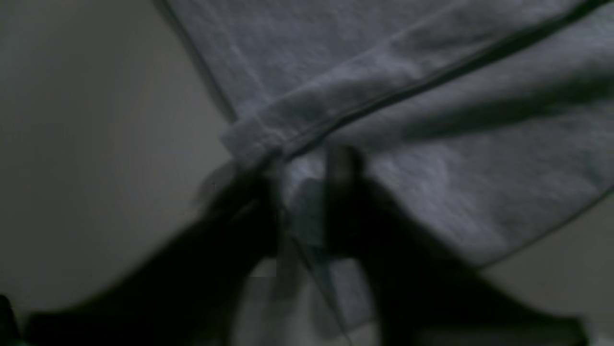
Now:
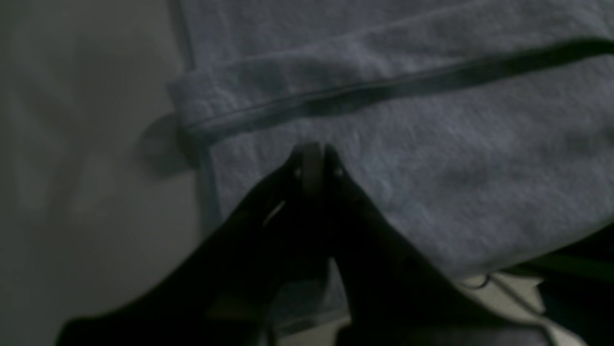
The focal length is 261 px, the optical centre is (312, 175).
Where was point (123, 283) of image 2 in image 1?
out of view
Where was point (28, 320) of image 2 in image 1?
out of view
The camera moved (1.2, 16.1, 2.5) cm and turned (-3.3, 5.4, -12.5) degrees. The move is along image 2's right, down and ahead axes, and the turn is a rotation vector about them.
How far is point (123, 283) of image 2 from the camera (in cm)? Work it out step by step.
Same point in image 1: out of view, so can't triangulate
Estimated depth ≈ 15.8 cm
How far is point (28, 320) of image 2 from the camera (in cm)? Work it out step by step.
Same point in image 1: out of view, so can't triangulate
Estimated depth ≈ 16.2 cm
